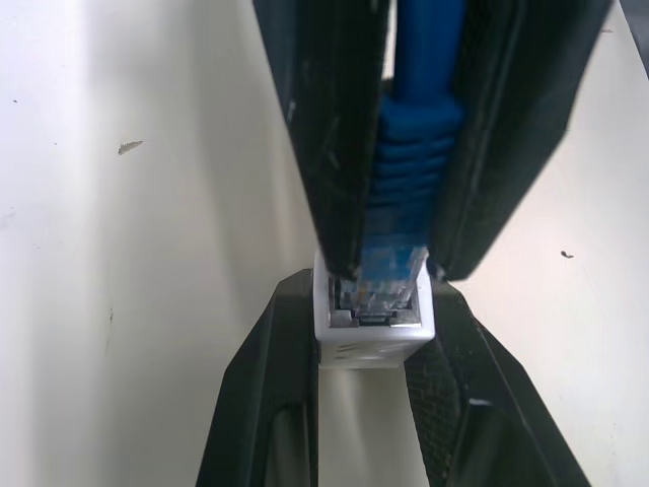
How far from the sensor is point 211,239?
4.16 inches

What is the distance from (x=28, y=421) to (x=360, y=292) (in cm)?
8.6

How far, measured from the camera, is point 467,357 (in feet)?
0.206

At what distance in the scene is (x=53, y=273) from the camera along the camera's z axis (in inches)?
3.98

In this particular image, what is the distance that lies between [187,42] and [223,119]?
0.030 m

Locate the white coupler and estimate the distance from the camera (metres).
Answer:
[372, 342], 0.070 metres

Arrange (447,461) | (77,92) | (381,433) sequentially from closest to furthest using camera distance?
1. (447,461)
2. (381,433)
3. (77,92)

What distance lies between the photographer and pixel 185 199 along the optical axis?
0.108m

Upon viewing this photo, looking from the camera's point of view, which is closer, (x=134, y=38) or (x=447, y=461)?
(x=447, y=461)

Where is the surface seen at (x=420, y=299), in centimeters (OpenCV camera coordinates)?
(1.6, 0.9, 6.9)

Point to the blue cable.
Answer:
(416,152)

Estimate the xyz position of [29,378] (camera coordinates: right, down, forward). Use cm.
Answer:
(-7.0, 3.2, 9.4)

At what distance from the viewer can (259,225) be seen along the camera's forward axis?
0.107 meters

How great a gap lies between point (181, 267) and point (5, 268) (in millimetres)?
45

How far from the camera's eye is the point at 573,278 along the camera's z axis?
0.109m

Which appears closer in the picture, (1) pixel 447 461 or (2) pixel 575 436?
(1) pixel 447 461

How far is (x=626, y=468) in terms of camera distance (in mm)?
96

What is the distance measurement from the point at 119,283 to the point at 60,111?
0.183 feet

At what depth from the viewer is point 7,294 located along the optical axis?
9.9 centimetres
